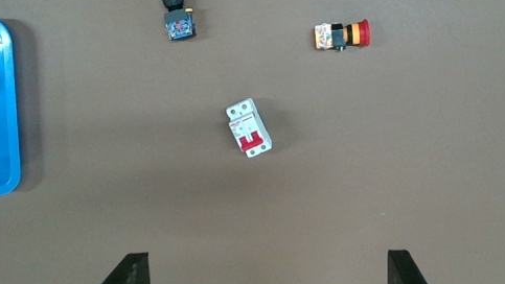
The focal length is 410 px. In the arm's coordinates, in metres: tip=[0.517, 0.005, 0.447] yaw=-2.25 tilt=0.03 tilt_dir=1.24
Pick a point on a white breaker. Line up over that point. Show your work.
White breaker: at (247, 127)
Going straight down, the gripper lands at: (294, 112)
Error right in the picture ≈ -0.062 m
Error up in the picture ≈ -0.013 m
Picture right, in the arm's axes = (cos(yaw), sin(yaw)) = (cos(-2.25), sin(-2.25)) = (-0.628, -0.778)
Picture up, in the arm's axes = (-sin(yaw), cos(yaw)) = (0.778, -0.628)
Move = error right × picture right + error up × picture up = -0.062 × (-0.628, -0.778) + (-0.013) × (0.778, -0.628) = (0.029, 0.056) m
New position = tip + move = (0.517, 0.005) + (0.029, 0.056) = (0.546, 0.061) m
Distance to move = √(0.029² + 0.056²) = 0.063 m
Lined up before moving (within 0.02 m)? 0.063 ≥ 0.02, so no
